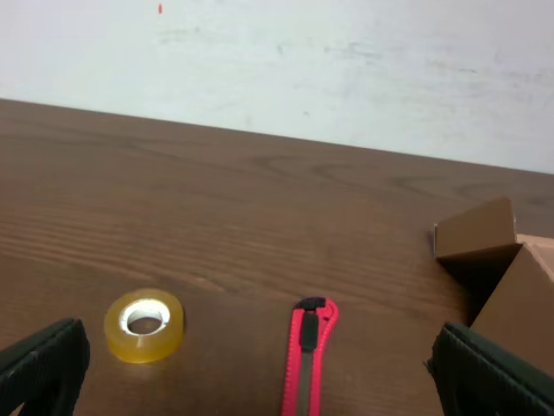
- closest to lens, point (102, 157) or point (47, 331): Point (47, 331)
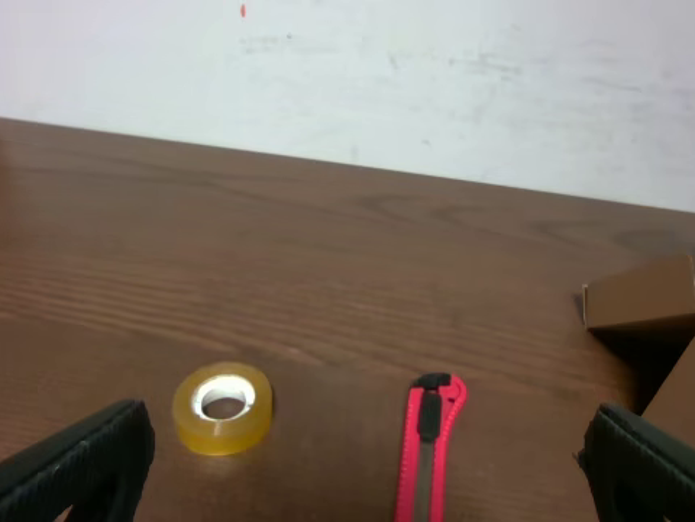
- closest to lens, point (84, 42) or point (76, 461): Point (76, 461)
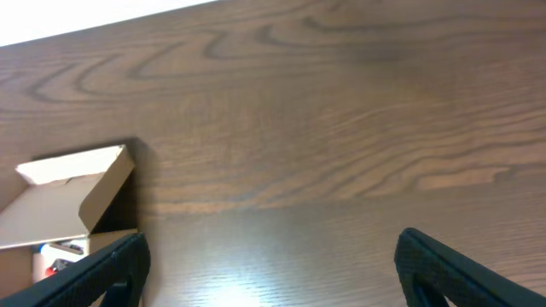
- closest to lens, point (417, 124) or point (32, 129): Point (417, 124)
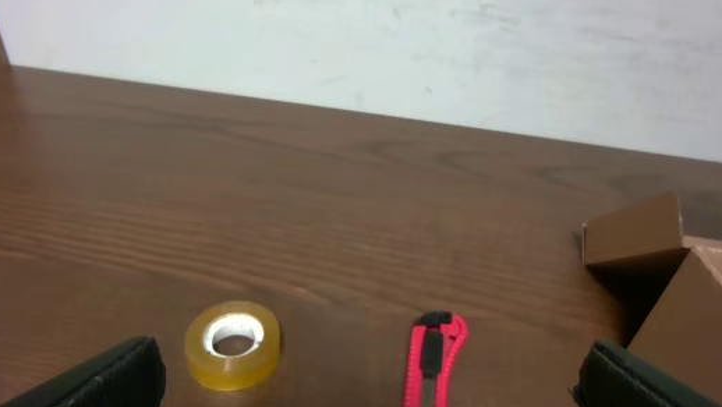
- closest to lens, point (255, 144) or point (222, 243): Point (222, 243)
